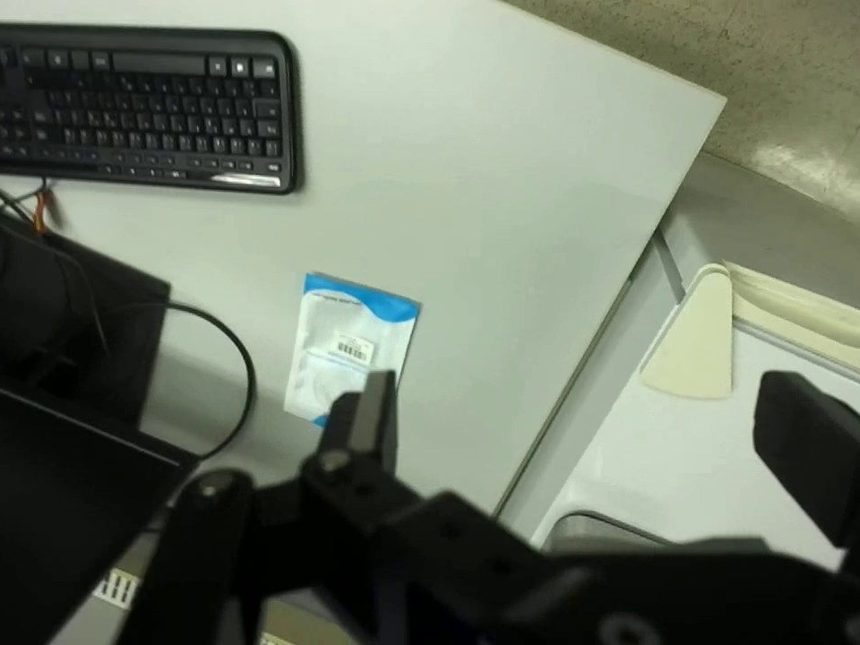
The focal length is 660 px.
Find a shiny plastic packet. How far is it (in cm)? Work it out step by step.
Pixel: (351, 350)
Edge pixels: (293, 342), (401, 370)
Apparent size = √((401 - 293)² + (370 - 342)²) = 112 px
True size ≈ 13.6 cm
Depth = focal length · true size / apparent size = 660 · 13.6 / 112 = 80.1 cm
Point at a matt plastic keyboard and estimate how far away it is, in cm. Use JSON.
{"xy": [99, 112], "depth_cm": 71.1}
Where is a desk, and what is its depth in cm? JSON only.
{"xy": [507, 268], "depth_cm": 71.9}
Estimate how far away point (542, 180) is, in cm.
67.4
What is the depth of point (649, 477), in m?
0.625
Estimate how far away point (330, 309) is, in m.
0.775
